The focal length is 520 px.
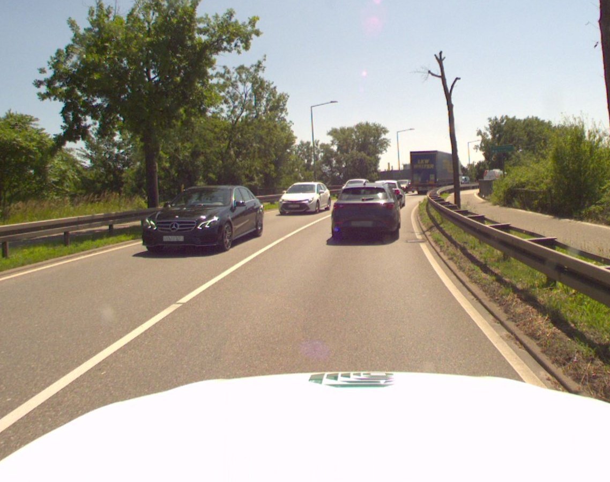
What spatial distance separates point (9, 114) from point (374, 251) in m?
21.9

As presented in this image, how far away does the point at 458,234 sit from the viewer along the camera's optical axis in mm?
11420

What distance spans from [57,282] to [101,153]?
31.7 meters

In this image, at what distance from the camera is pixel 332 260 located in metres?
9.90

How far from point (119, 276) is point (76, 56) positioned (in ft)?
27.2

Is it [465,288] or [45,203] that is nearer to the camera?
[465,288]

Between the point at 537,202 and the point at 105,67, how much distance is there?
1434 cm

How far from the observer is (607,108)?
202 inches

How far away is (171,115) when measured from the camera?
1758cm

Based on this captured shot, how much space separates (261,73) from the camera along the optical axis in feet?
131

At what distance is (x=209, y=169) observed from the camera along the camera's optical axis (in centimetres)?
3417

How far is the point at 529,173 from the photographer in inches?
716

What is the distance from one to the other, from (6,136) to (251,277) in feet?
63.2

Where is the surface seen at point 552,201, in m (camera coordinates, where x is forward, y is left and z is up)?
(15.80, -7.83, 1.22)

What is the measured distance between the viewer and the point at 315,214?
22.7 m

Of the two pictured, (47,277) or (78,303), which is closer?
(78,303)

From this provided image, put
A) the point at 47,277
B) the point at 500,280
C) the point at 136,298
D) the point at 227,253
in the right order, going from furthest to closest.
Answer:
the point at 227,253
the point at 47,277
the point at 136,298
the point at 500,280

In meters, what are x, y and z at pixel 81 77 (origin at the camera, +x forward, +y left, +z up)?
(15.12, 6.42, 4.70)

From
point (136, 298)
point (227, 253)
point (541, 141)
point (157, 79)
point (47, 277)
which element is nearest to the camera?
point (136, 298)

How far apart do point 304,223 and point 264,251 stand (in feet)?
22.9

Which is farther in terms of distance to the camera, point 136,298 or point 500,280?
point 136,298

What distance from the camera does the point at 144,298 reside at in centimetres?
712

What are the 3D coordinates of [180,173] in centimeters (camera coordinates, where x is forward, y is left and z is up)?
(2958, 684, 383)
